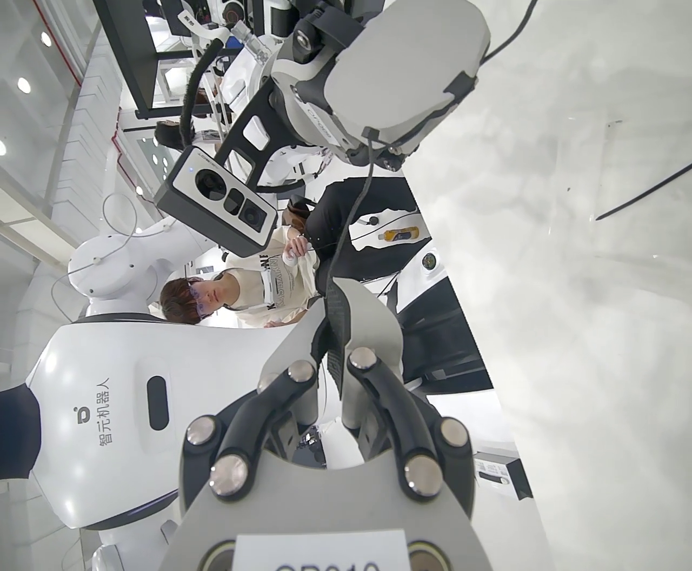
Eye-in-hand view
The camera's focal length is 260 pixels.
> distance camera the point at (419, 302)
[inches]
It's roughly 32.2 inches from the lens.
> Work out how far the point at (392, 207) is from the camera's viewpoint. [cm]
I'd estimate 117.4 centimetres.
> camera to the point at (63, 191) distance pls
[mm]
It's roughly 3116 millimetres from the lens.
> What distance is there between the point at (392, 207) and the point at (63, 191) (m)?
It comes to 4.285 metres.
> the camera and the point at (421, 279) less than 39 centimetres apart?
Nope.
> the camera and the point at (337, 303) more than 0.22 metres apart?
Nope.
